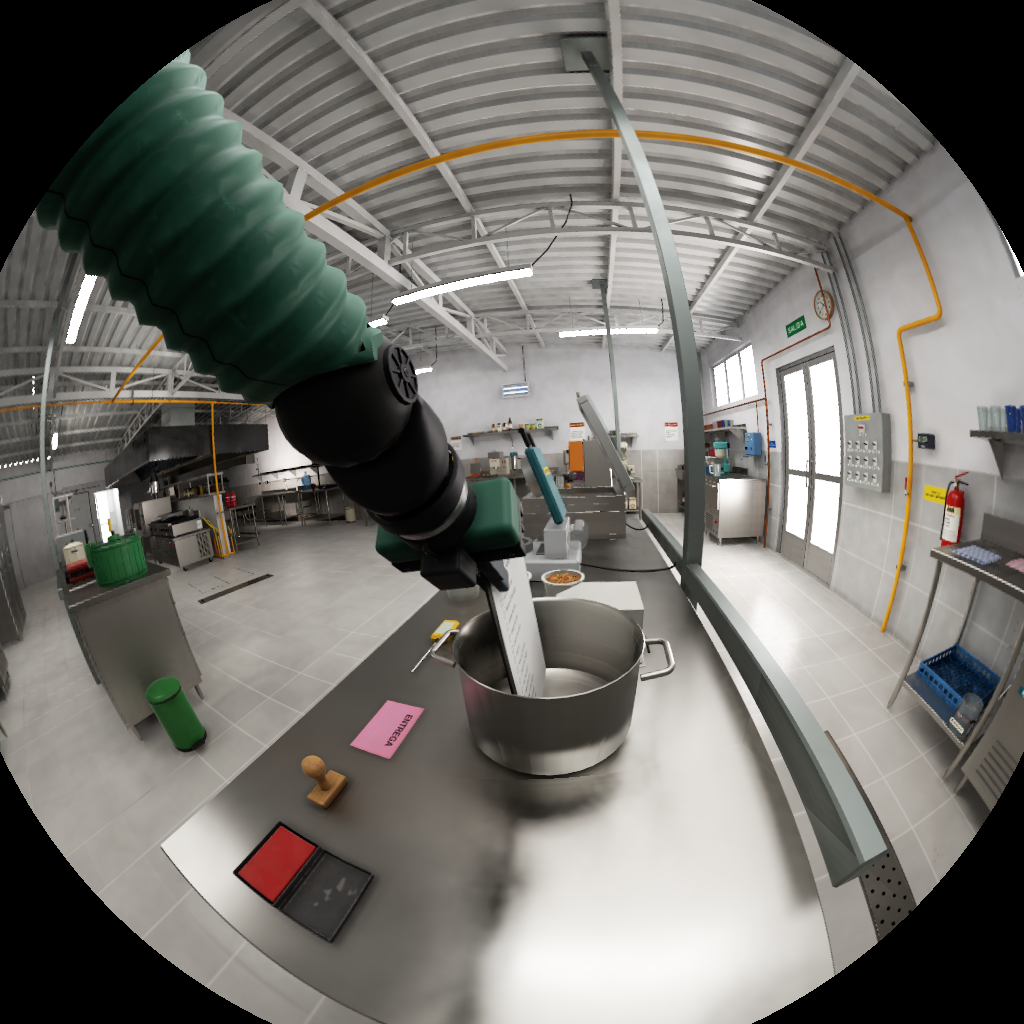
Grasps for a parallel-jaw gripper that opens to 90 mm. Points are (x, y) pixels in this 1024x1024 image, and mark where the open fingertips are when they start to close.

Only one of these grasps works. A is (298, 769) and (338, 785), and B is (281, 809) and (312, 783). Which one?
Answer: A

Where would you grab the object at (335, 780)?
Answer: [[303, 790], [331, 760]]

